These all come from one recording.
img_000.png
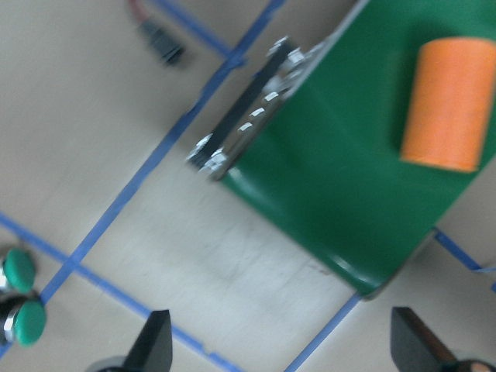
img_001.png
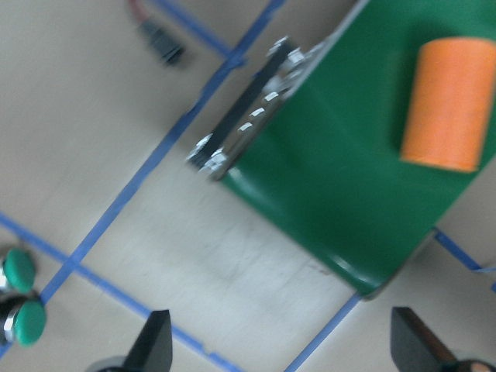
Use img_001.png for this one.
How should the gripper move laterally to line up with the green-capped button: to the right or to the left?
left
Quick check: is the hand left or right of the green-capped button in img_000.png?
right
